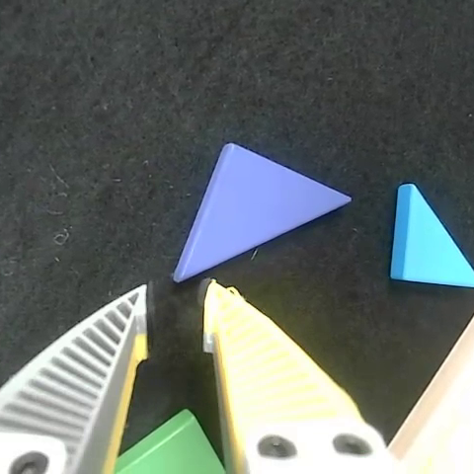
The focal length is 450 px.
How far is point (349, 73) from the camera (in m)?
0.16
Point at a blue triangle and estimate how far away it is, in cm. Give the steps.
Position in the image: (258, 199)
Edge pixels: (221, 153), (263, 242)
Span in the image = √((263 − 221)² + (242 − 153)²) = 98 px
Real span ≈ 3.3 cm
Distance from the camera = focal length × real span ÷ span in the image = 450 × 3.3 ÷ 98 = 15.2 cm
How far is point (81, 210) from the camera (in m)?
0.14
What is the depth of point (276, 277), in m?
0.16
